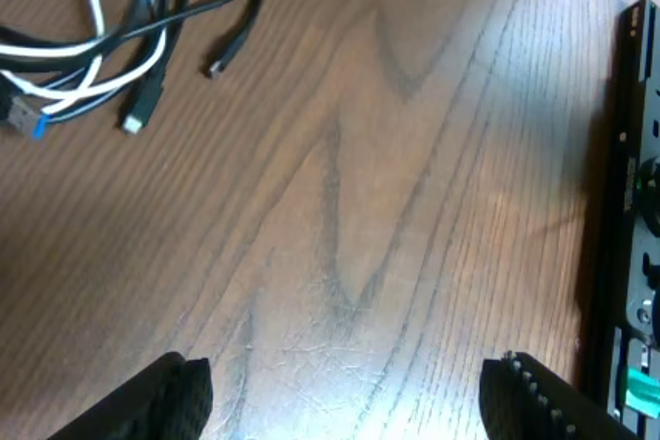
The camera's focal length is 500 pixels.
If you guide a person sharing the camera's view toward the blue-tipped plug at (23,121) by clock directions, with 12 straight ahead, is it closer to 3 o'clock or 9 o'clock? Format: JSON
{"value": "9 o'clock"}
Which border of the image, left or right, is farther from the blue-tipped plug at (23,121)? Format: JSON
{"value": "right"}
